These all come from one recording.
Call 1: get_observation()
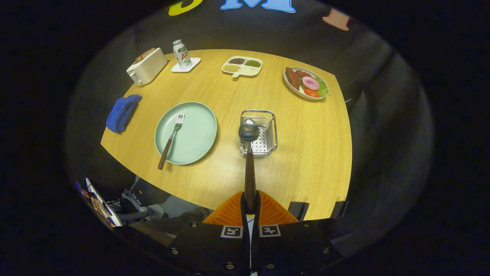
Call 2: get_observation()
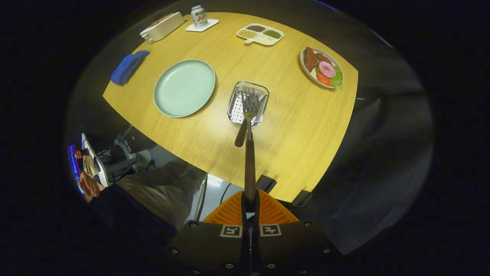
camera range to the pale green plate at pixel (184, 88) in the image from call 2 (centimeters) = 32.7
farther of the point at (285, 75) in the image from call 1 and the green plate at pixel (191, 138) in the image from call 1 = point at (285, 75) in the image from call 1
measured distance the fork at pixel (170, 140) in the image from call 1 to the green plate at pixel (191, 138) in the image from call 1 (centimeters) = 6.7
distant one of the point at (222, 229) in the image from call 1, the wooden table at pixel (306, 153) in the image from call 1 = wooden table at pixel (306, 153) in the image from call 1
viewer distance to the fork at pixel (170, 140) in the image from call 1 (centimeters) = 32.7
